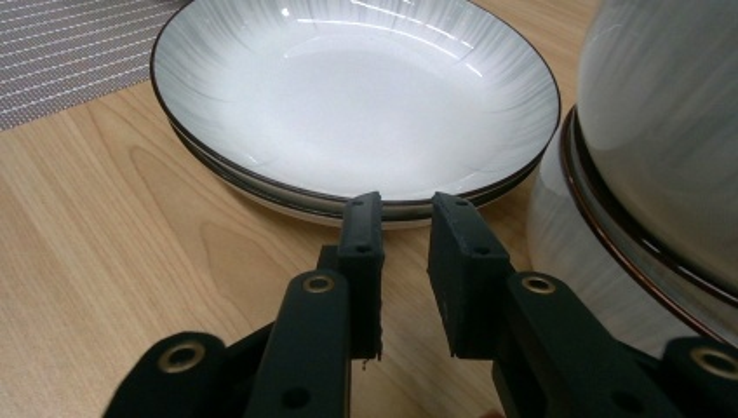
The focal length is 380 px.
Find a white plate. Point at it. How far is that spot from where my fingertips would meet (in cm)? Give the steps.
Where the fingertips would meet: pixel (398, 230), depth ~ 11.2 cm
White plate: pixel (347, 98), depth ~ 19.5 cm
Forward = object depth - fingertip depth = 19.5 - 11.2 = 8.3 cm
Right of the fingertips ~ -2.0 cm
Down from the fingertips ~ -6.3 cm
Distance = sqrt(forward**2 + right**2 + down**2) = sqrt(8.3**2 + (-2.0)**2 + (-6.3)**2) = 10.6 cm
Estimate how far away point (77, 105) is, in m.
0.188
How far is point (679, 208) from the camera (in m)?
0.069
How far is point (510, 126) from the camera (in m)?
0.177
